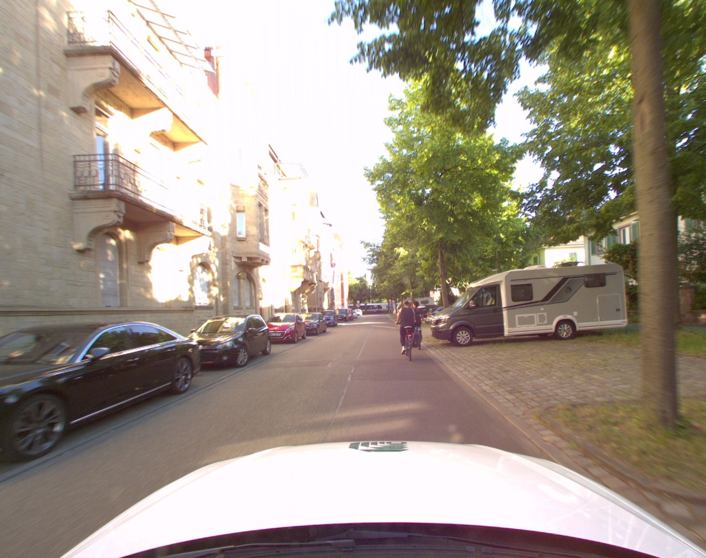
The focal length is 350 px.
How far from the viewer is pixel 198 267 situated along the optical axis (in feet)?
53.1

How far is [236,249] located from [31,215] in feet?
35.5

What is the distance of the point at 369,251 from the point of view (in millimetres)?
28560

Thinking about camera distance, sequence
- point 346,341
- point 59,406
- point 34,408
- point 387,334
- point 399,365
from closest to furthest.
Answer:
point 34,408, point 59,406, point 399,365, point 346,341, point 387,334

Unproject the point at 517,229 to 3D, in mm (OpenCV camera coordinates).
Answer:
(11090, -3210, 23396)

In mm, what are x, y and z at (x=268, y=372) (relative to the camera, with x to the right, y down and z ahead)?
(-2173, 2423, 9224)

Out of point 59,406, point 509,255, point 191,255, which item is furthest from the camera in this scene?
point 509,255

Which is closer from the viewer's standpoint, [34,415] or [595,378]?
[34,415]

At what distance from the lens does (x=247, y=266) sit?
2090 centimetres

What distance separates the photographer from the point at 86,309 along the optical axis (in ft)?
31.0

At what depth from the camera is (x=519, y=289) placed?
12376 millimetres

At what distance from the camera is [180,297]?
13.8m

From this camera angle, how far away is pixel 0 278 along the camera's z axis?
752 centimetres

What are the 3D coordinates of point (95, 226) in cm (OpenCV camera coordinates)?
(-639, -125, 938)

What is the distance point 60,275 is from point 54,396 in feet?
18.5

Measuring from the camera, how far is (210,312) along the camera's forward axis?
16.9 m

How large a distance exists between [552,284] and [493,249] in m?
12.0

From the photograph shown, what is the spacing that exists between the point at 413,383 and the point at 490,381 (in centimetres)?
151

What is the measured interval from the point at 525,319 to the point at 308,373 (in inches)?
324

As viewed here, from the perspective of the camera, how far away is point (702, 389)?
5.00m

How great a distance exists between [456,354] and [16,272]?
35.4 feet

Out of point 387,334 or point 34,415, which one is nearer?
point 34,415

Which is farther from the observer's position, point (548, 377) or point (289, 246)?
point (289, 246)
